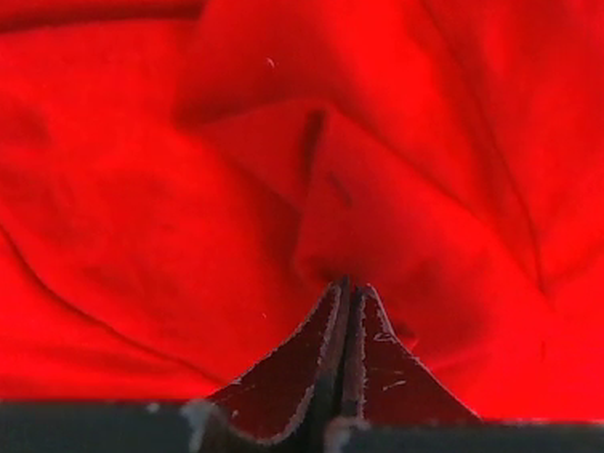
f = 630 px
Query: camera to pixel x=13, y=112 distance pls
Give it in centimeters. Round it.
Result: Estimated at 14 cm.
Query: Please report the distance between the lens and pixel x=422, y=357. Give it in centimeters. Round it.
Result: About 18 cm from the camera.
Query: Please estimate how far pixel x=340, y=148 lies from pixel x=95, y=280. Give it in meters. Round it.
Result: Estimated: 0.07 m.
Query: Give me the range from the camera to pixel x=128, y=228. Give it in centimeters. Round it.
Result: It's 16 cm away.
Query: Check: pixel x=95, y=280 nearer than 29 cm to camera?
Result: yes
